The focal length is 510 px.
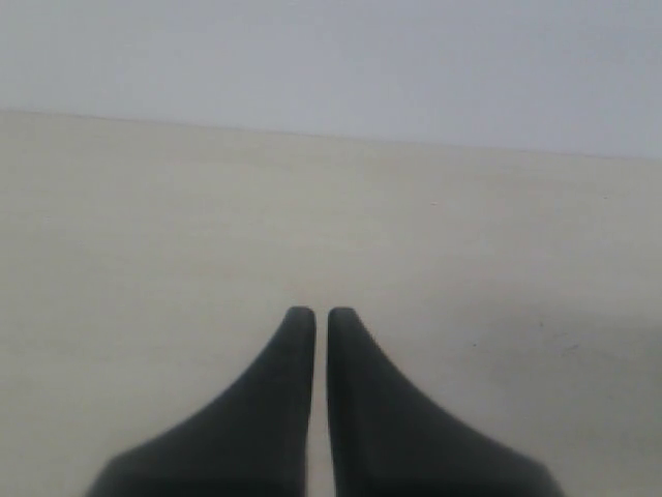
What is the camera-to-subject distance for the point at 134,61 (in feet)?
2.069

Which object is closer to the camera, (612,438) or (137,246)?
(612,438)

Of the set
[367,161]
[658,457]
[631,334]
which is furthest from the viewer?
[367,161]

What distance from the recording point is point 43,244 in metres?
0.443

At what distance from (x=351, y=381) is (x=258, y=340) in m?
0.295

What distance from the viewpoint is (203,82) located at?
643 millimetres

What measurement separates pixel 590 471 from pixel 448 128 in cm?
46.2

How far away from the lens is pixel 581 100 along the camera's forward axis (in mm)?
639

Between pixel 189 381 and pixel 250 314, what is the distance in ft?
0.234

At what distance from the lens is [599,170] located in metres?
0.634

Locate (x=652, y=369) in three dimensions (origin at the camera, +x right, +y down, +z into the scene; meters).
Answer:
(0.224, 0.099, 0.356)

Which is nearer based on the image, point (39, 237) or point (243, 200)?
point (39, 237)

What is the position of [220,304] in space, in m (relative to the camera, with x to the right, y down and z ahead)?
(-0.083, 0.061, 0.392)

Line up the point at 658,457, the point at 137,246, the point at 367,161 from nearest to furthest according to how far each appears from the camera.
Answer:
the point at 658,457, the point at 137,246, the point at 367,161

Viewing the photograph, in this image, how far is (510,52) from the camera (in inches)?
23.90

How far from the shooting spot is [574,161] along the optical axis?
0.654 meters

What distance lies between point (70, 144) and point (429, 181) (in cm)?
42.6

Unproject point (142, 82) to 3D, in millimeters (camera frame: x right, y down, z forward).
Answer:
(-236, -180, 647)

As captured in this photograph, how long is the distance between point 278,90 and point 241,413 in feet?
2.006

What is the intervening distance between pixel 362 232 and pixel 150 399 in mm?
243

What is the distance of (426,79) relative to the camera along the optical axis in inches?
24.81

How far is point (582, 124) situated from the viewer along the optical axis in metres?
0.657

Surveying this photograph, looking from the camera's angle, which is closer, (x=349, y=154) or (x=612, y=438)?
(x=612, y=438)
